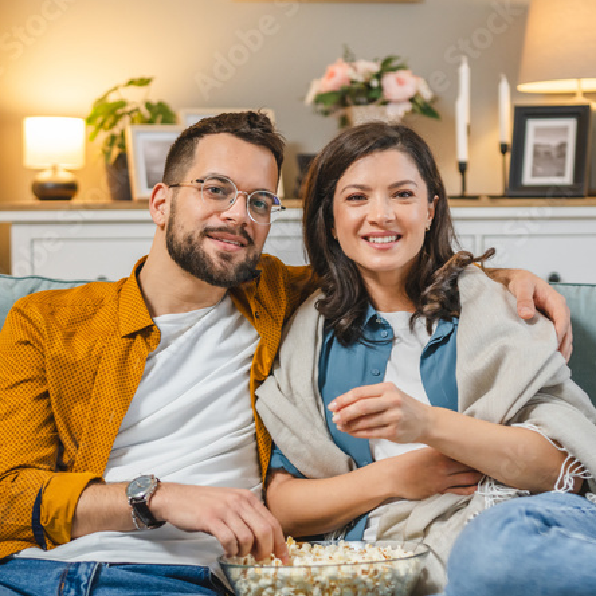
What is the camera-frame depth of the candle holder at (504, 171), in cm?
336.2
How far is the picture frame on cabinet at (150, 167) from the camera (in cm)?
311.9
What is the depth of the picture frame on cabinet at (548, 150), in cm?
316.4
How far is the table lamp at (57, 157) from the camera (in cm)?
322.9
